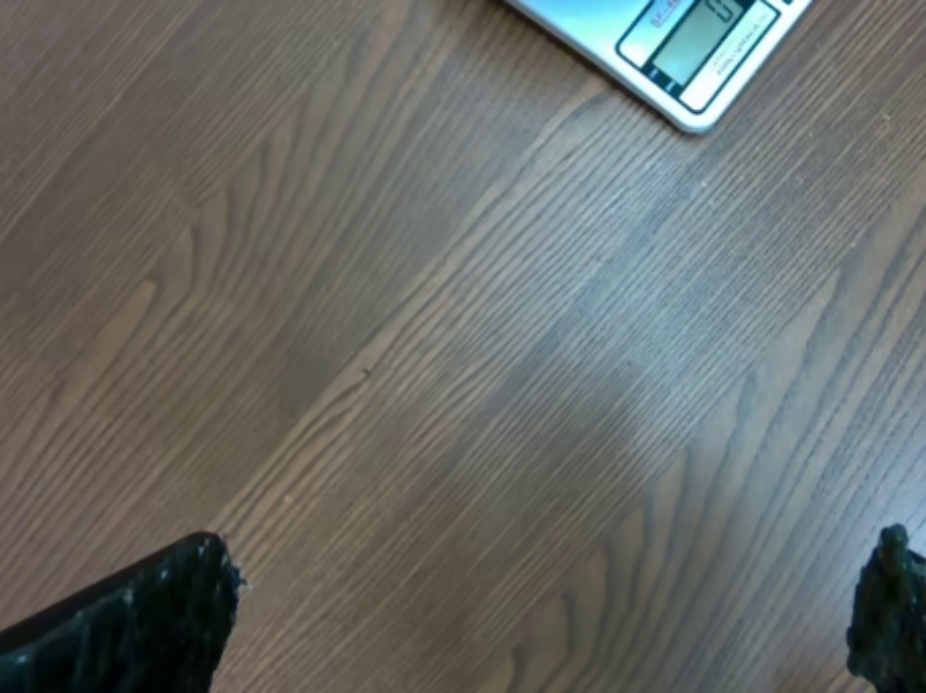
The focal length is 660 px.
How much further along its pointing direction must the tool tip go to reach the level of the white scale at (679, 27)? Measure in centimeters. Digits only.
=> 29.3
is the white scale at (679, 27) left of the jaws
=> No
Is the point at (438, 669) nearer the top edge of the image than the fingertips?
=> No
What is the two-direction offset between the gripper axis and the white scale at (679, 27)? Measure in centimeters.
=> 6.4 to the right, then 6.4 up
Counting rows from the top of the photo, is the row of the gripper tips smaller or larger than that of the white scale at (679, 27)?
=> Larger
